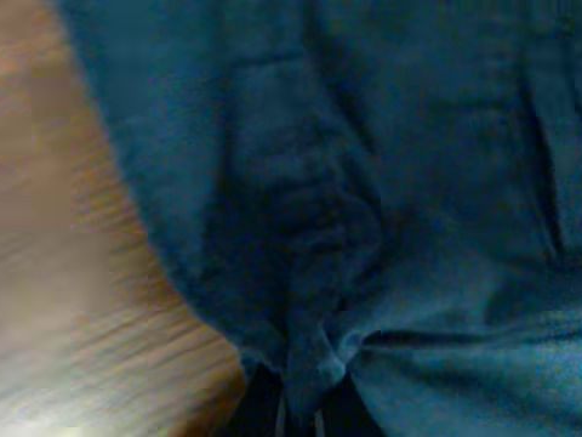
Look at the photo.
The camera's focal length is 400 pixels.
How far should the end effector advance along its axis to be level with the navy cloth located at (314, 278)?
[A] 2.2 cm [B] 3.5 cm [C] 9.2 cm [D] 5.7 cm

A

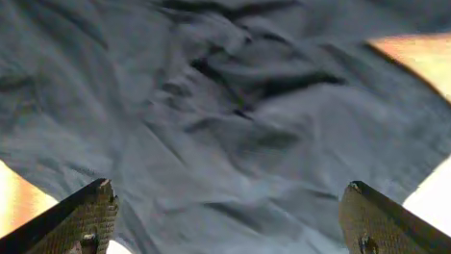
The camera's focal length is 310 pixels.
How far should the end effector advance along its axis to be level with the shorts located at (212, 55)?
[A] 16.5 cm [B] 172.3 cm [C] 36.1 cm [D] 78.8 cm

A

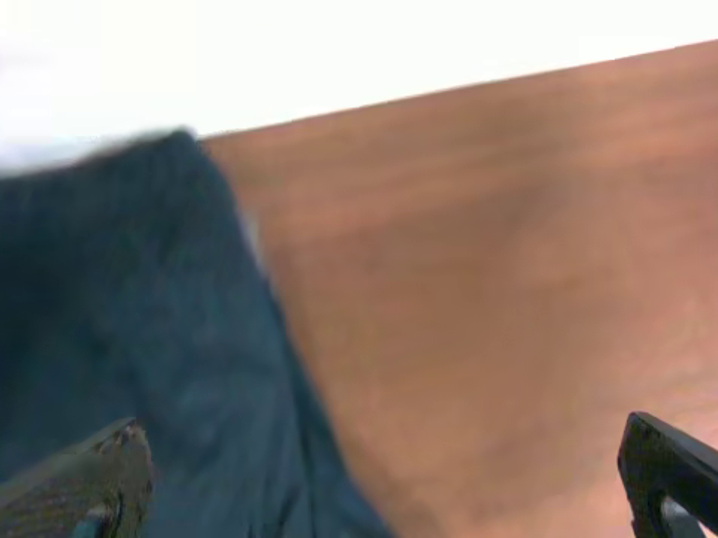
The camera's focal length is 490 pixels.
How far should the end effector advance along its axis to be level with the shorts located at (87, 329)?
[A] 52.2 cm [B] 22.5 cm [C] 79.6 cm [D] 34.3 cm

B

